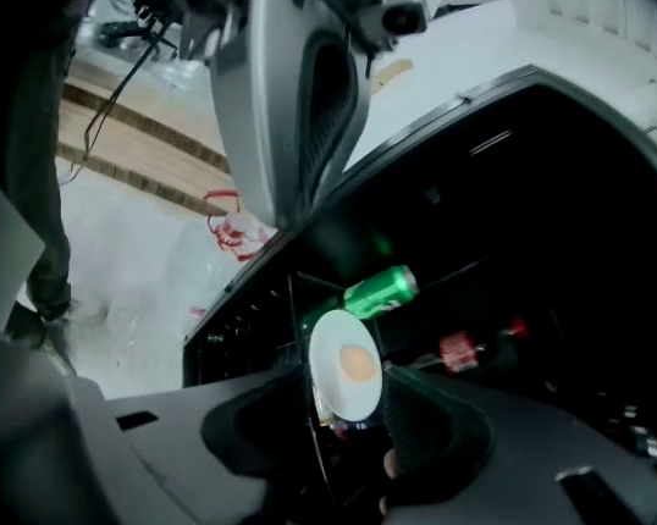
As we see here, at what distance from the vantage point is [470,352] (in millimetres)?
194

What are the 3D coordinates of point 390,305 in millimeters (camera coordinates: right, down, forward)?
(92, 65, 263)

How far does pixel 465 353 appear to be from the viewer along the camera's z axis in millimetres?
197

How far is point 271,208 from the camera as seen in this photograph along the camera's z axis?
71 millimetres

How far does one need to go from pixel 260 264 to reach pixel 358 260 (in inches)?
5.36

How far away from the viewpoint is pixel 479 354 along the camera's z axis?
207mm

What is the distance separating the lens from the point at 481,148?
12.6cm

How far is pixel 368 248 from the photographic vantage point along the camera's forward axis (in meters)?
0.239

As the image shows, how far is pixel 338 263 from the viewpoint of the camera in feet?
0.846

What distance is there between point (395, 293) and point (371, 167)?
0.561ft

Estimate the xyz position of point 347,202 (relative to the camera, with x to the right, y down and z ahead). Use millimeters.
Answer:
(18, -61, 180)

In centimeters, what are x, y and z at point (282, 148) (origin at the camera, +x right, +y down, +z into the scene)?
(-1.7, -4.1, 6.0)

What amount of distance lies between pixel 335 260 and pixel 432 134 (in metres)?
0.184

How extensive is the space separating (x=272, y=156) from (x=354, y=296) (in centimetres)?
25.6

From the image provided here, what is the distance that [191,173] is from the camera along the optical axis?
816mm

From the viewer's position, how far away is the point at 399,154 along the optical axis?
14.1 cm

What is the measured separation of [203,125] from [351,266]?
1.208 m
